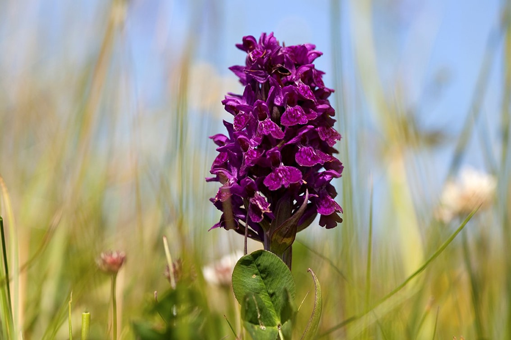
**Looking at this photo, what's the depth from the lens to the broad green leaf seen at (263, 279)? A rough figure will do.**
about 8 inches

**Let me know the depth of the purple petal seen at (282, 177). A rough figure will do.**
about 8 inches

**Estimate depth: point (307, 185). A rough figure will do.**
about 8 inches

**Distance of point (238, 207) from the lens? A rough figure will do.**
about 8 inches

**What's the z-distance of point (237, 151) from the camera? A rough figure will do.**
about 8 inches

